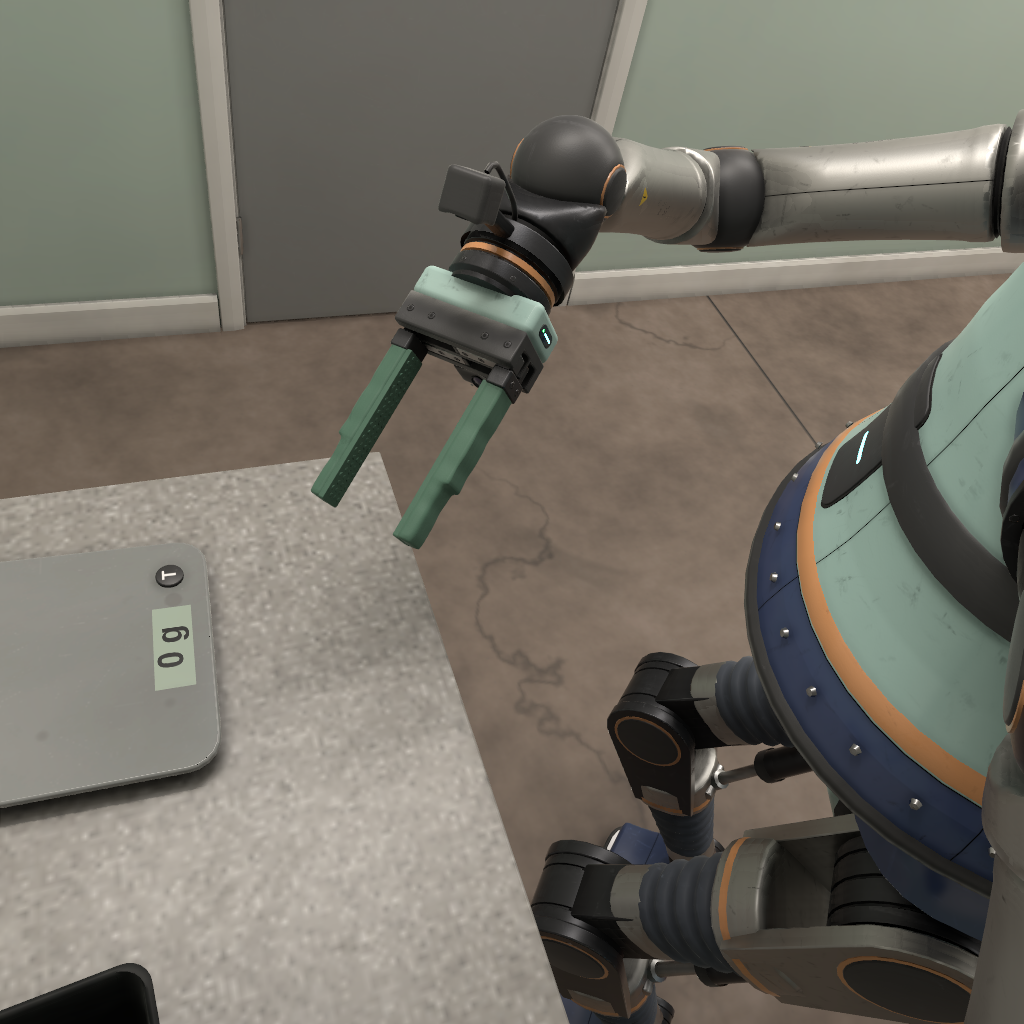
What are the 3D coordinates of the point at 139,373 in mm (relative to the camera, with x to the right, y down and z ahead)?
(-829, -308, 1928)

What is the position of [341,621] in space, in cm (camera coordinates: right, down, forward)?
(-12.0, 7.7, 60.8)

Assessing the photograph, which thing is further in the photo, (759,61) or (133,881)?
(759,61)

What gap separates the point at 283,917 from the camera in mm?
481

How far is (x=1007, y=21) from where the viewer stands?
2.138 metres

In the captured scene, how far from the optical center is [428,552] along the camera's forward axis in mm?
1748

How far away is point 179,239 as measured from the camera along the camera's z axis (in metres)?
1.863

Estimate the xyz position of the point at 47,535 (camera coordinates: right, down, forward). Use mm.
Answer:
(-328, 17, 611)

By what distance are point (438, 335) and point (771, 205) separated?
0.375 meters

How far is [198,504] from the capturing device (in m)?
0.651

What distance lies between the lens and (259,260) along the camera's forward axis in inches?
77.47

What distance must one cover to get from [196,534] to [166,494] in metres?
0.045

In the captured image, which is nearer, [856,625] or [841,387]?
[856,625]

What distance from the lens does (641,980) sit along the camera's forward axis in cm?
96.5

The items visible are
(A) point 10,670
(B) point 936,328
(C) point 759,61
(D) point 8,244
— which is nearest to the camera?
(A) point 10,670

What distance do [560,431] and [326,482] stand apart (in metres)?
1.581

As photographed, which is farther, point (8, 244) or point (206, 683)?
point (8, 244)

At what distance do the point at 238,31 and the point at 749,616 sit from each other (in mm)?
1533

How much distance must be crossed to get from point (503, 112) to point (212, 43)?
2.003ft

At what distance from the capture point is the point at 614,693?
63.53 inches

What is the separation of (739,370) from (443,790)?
196.6cm

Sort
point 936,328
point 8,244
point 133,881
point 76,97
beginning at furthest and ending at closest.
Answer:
point 936,328 → point 8,244 → point 76,97 → point 133,881

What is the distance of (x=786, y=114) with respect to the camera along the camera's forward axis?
7.002ft
